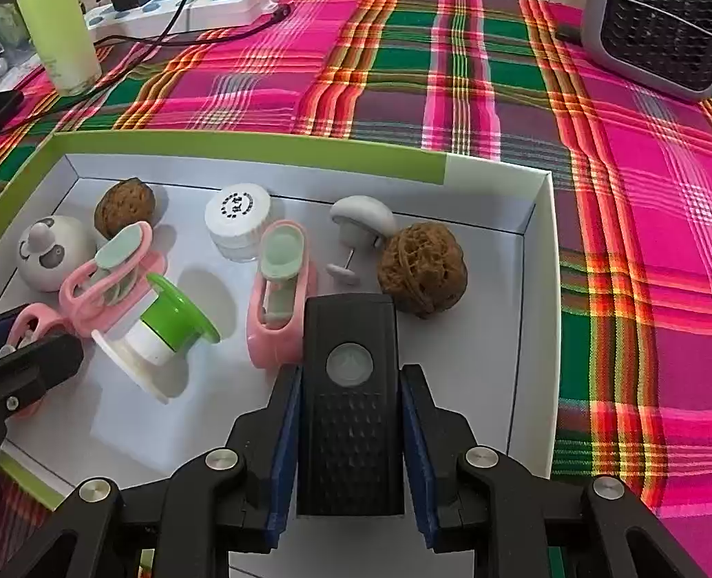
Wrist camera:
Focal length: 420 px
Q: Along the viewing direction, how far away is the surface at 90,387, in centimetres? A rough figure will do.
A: 14 centimetres
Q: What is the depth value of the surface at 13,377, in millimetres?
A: 104 millimetres
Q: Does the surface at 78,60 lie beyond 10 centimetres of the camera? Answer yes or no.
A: Yes
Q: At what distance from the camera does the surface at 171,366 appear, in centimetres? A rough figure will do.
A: 14 centimetres
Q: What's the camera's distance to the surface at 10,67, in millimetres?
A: 363 millimetres
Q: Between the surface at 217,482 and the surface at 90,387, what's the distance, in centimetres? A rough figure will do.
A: 10 centimetres
